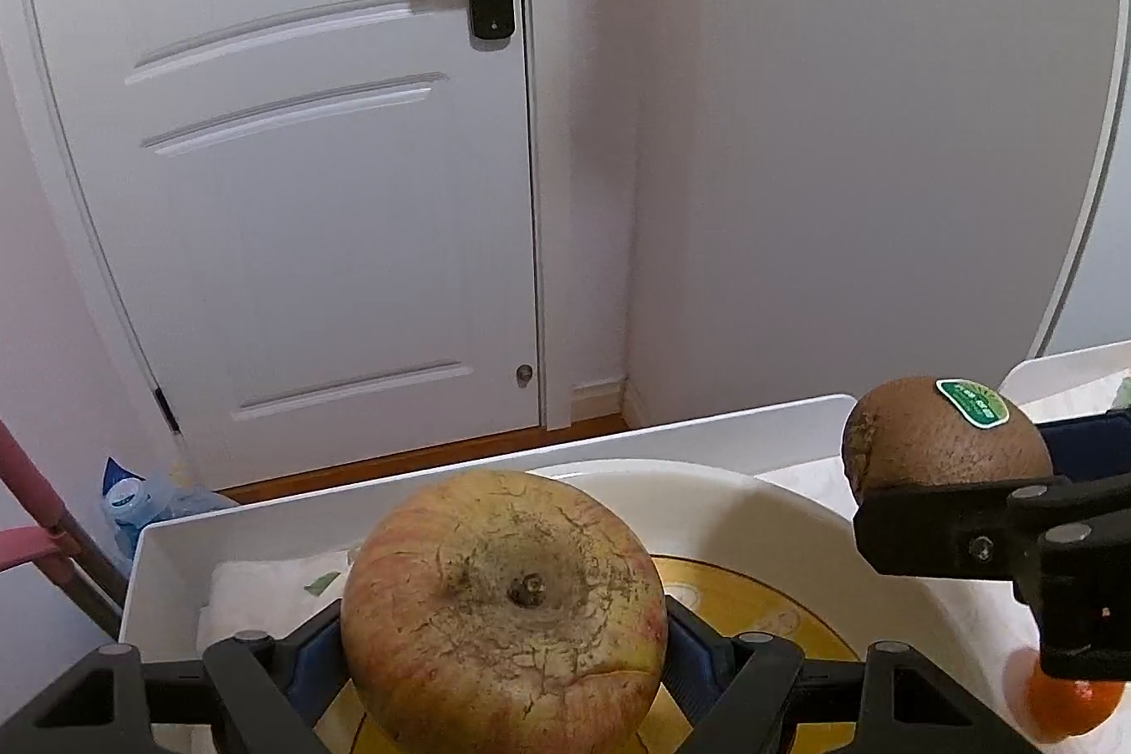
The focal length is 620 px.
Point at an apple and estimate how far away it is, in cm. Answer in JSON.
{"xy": [506, 610], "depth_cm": 11.0}
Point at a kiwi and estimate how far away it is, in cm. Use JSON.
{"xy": [905, 433], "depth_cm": 11.5}
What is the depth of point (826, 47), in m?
0.461
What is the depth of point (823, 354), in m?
0.644
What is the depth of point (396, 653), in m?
0.105
